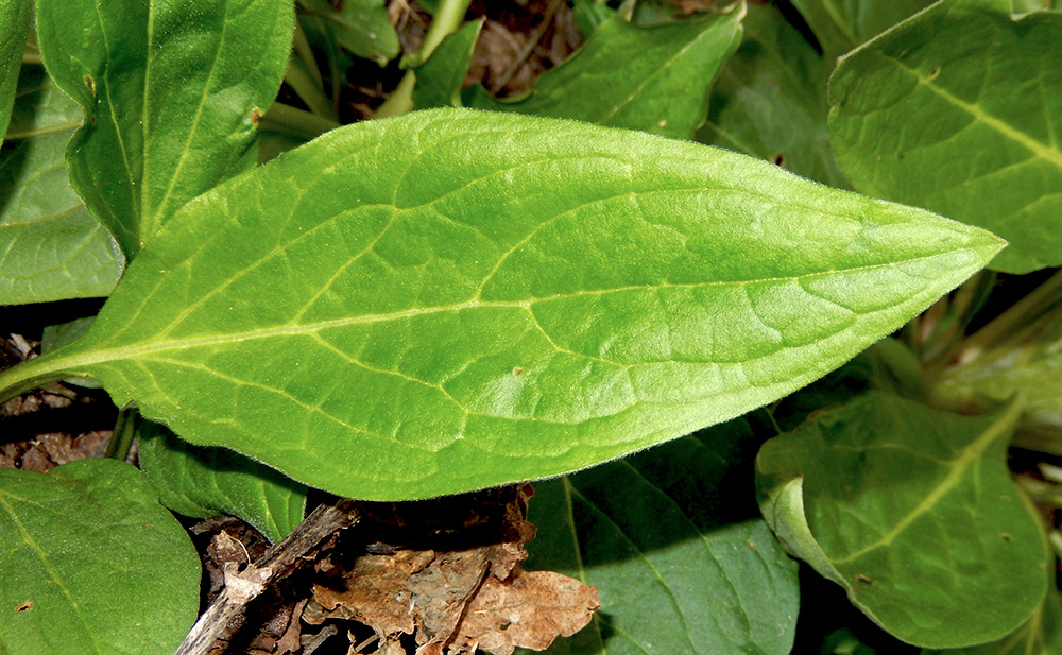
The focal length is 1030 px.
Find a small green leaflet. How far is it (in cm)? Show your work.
Location: (909, 517)
Endpoints: (784, 434), (1039, 602)
Size in pixels = sqrt((1039 - 784)^2 + (602 - 434)^2) = 305 px
True size ≈ 3.7 cm
Depth = focal length * true size / size in pixels = 1030 * 3.7 / 305 = 12.5 cm
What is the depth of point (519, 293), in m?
0.086
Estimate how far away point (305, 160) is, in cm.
9.0
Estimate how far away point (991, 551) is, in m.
0.128
